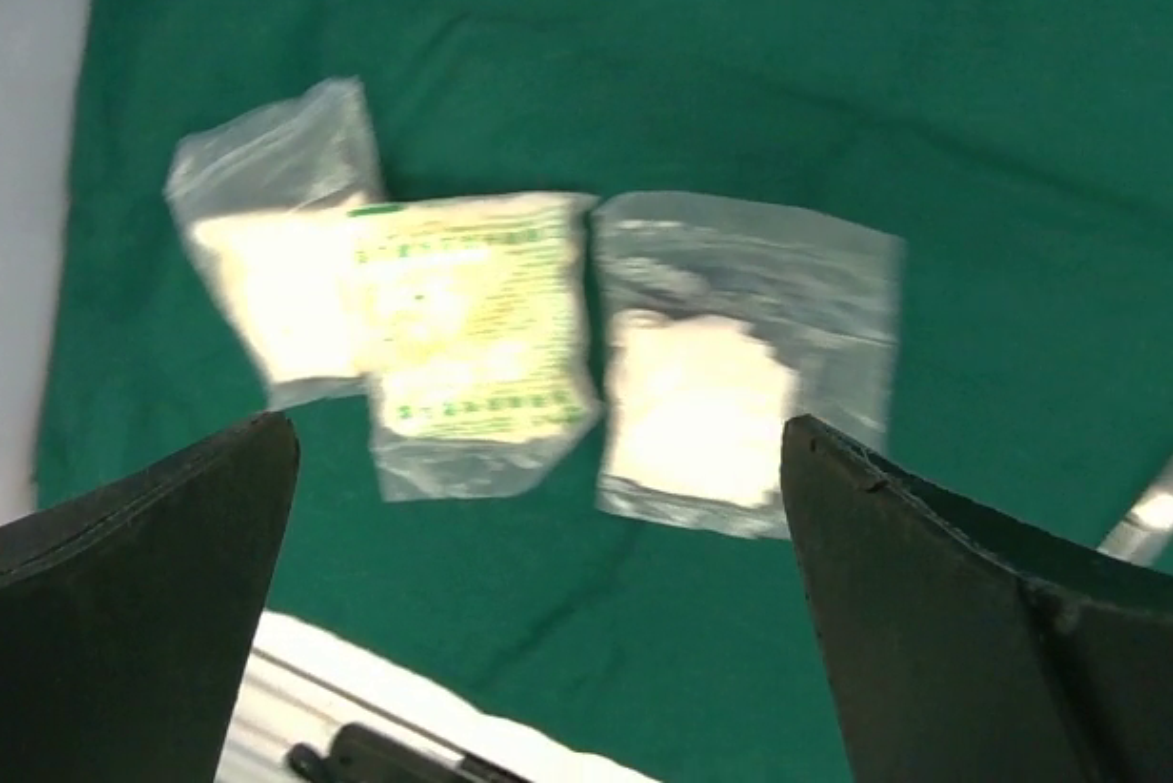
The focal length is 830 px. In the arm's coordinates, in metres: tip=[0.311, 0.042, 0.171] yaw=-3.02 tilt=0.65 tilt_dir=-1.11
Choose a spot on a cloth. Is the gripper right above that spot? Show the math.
Cloth: pixel (1023, 63)
Spot straight below the gripper: (660, 265)
Error right in the image ≈ 0.111 m
Error up in the image ≈ 0.070 m
Image right, in the arm's axes = (cos(yaw), sin(yaw)) = (cos(-3.02), sin(-3.02)) = (-0.993, -0.121)
Image up, in the arm's axes = (-sin(yaw), cos(yaw)) = (0.121, -0.993)
Move = error right × image right + error up × image up = 0.111 × (-0.993, -0.121) + 0.070 × (0.121, -0.993) = (-0.102, -0.083) m
Goal = tip + move = (0.311, 0.042) + (-0.102, -0.083) = (0.209, -0.041) m
Distance to move = √((-0.102)² + (-0.083)²) = 0.132 m
Lined up (within 0.02 m)? 0.132 ≥ 0.02, so no
